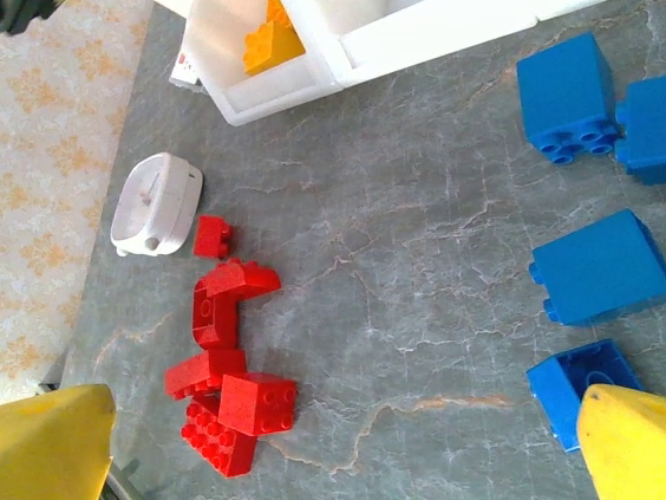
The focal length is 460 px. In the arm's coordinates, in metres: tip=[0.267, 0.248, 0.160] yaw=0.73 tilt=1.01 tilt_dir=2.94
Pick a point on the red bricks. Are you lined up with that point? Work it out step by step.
Red bricks: at (229, 397)
Going straight down, the gripper lands at: (551, 391)
Error right in the picture ≈ -0.203 m
Error up in the picture ≈ -0.008 m
Picture right, in the arm's axes = (cos(yaw), sin(yaw)) = (cos(0.73), sin(0.73)) = (0.745, 0.667)
Picture up, in the arm's axes = (-sin(yaw), cos(yaw)) = (-0.667, 0.745)
Move = error right · picture right + error up · picture up = -0.203 · (0.745, 0.667) + (-0.008) · (-0.667, 0.745) = (-0.146, -0.141) m
Target = tip + move = (0.267, 0.248) + (-0.146, -0.141) = (0.121, 0.107) m
Length of the move = √((-0.146)² + (-0.141)²) = 0.203 m
Lined up (within 0.02 m)? 0.203 ≥ 0.02, so no
